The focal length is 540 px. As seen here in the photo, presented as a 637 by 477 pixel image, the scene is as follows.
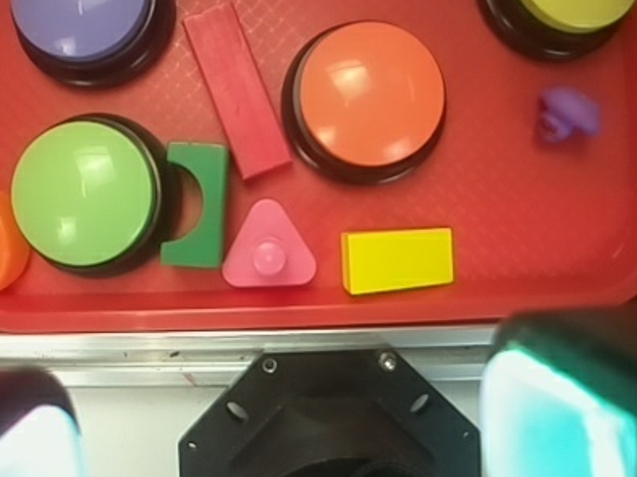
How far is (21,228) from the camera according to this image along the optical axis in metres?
0.252

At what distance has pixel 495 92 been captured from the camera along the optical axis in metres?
0.297

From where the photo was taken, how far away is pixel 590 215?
0.990 feet

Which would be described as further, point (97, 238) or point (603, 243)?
point (603, 243)

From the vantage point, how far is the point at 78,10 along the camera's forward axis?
0.824 feet

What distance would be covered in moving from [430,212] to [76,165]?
185mm

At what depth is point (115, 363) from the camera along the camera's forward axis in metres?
0.280

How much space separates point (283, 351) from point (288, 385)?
0.071ft

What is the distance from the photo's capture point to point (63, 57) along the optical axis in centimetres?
25.4

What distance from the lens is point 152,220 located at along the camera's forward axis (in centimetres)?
25.7

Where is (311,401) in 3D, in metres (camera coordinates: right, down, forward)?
(-0.003, 0.078, 0.259)

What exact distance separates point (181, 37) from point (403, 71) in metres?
0.122

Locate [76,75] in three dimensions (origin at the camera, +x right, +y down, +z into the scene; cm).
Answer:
(-12.7, -8.6, 26.8)

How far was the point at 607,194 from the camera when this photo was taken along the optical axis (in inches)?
11.92

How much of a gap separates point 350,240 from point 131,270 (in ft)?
0.384

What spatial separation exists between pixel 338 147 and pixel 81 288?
0.512 feet

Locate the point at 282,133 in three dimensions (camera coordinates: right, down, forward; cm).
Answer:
(-1.9, -5.5, 27.8)

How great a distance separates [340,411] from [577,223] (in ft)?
0.554

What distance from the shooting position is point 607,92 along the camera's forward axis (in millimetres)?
303
